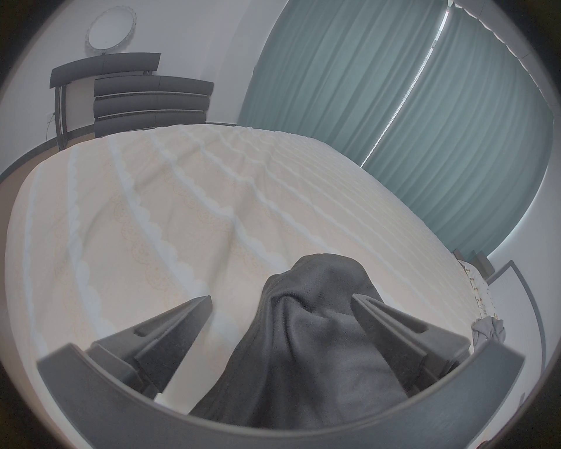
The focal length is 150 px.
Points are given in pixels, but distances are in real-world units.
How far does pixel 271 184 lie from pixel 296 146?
1.244ft

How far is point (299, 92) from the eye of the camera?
1236 mm

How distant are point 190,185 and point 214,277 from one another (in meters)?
0.134

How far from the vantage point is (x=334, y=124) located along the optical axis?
47.80 inches

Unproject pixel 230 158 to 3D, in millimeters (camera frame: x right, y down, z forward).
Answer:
(-96, -128, 272)

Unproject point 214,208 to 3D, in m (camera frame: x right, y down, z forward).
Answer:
(-0.079, -0.020, 0.172)

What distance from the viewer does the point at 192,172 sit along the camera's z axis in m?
0.201

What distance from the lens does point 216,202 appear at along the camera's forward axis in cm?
18.0

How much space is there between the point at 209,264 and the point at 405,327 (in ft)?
0.462

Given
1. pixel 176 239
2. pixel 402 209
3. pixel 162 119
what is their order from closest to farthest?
pixel 176 239
pixel 402 209
pixel 162 119

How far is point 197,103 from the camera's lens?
1.219m

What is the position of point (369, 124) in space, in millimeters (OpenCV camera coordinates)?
(773, -871, 1043)

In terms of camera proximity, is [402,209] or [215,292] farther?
[402,209]

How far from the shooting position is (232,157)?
279 millimetres

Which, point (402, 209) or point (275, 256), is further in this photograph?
point (402, 209)

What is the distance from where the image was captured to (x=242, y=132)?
0.403m

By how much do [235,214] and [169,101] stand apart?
1.710m

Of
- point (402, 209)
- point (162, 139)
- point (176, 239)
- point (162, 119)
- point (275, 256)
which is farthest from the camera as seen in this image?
point (162, 119)

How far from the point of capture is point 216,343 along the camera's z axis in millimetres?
86

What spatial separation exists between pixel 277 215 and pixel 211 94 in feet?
6.329

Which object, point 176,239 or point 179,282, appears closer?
point 179,282

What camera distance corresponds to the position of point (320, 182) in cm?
37.2

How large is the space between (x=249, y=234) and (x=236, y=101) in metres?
2.146
